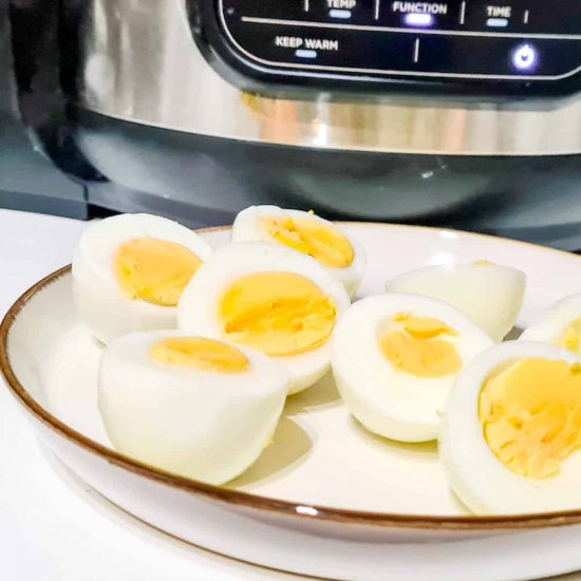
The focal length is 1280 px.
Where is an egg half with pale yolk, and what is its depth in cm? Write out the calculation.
Position in the image: (189, 403)
Edges: (100, 383), (278, 419)
Apparent size = √((278 - 100)² + (419 - 383)²) = 182 px
Physical size ≈ 4.6 cm
Depth = focal length × physical size / apparent size = 1280 × 4.6 / 182 = 32.4 cm
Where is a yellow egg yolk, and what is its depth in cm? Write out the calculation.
Position in the image: (277, 313)
Edges: (219, 307), (334, 319)
Apparent size = √((334 - 219)² + (319 - 307)²) = 116 px
Physical size ≈ 3.4 cm
Depth = focal length × physical size / apparent size = 1280 × 3.4 / 116 = 37.5 cm
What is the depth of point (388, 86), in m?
0.463
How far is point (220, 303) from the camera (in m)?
0.372
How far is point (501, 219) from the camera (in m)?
0.496
